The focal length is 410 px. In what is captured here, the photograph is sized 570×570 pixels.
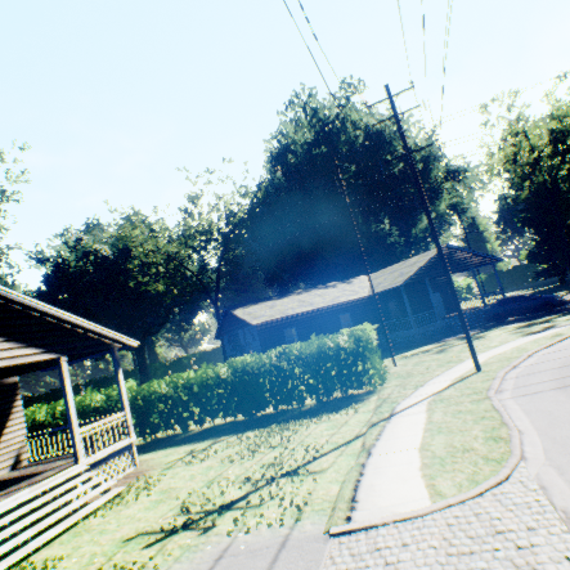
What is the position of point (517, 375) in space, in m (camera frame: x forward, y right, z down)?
(13.60, 7.74, 2.95)

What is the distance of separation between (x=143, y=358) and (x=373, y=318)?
45633 mm

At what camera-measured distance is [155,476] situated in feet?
44.7

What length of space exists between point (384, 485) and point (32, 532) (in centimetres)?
842

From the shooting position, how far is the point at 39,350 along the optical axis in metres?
13.0

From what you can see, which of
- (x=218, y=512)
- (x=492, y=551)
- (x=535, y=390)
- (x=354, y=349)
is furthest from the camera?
(x=354, y=349)

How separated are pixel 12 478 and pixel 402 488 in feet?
45.4

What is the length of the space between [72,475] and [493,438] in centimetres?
1203

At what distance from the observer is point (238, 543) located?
24.7 ft

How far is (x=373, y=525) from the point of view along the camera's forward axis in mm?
6678

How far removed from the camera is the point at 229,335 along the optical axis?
37.6 metres

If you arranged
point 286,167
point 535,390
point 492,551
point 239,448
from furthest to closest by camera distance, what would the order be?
1. point 286,167
2. point 239,448
3. point 535,390
4. point 492,551

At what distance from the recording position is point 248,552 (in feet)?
23.3

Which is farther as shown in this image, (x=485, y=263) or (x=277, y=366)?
(x=485, y=263)

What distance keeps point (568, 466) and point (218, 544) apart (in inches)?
244

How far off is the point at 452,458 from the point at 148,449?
46.7ft

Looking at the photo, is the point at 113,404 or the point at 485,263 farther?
the point at 485,263

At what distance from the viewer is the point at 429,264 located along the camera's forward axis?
31.7 metres

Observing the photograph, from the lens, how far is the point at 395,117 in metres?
16.4

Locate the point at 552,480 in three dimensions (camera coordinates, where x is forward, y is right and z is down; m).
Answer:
(6.55, 4.24, 3.07)

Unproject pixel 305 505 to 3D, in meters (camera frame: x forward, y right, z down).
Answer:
(8.30, 0.42, 4.31)

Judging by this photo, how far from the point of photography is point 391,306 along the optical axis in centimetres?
4767

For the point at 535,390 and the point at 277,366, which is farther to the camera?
the point at 277,366
